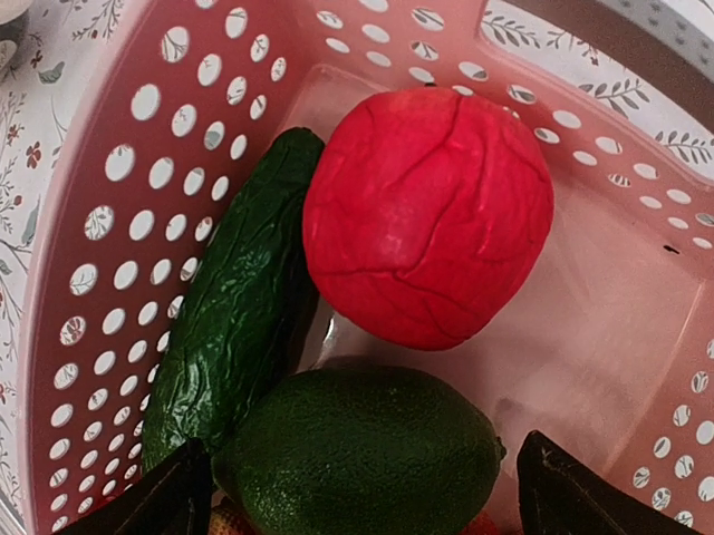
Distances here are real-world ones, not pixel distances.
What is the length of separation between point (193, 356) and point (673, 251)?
18.3 cm

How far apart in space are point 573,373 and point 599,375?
0.49 inches

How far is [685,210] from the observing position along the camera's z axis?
3.53 inches

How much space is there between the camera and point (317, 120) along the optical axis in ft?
0.44

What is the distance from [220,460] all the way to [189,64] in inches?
4.17

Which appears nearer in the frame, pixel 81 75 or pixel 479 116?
pixel 479 116

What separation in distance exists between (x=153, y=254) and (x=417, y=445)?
0.289ft

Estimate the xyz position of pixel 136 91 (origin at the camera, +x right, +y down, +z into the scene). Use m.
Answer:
(-0.048, -0.037, 0.067)

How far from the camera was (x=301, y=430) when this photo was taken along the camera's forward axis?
0.09 meters

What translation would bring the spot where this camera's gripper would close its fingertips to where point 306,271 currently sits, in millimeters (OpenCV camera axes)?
(-17, -50, 23)

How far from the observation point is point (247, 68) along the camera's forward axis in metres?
0.10

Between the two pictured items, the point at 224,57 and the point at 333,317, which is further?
the point at 333,317

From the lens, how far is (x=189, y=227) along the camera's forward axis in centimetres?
11.1

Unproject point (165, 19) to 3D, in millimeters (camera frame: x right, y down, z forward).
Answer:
(-41, -52, 62)

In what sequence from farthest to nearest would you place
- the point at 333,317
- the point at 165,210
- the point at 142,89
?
the point at 333,317 → the point at 165,210 → the point at 142,89

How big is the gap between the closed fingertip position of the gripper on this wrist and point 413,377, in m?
0.03

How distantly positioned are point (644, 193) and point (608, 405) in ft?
0.28

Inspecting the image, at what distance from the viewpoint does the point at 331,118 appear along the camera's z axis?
0.13m

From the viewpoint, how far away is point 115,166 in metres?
0.07

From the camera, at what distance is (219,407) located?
107 mm

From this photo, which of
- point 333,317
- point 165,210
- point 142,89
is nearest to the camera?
point 142,89

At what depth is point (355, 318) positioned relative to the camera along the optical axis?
88 mm

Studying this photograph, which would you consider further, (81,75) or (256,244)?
(81,75)

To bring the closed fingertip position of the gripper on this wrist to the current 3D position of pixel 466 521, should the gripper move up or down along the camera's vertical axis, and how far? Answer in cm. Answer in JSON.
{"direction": "down", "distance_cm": 1.9}

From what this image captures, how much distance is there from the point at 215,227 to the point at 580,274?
13.4 centimetres

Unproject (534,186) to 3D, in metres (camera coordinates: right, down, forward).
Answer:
(0.036, -0.016, 0.072)

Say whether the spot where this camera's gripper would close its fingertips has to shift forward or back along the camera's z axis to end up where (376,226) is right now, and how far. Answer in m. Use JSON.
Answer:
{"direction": "back", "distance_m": 0.020}
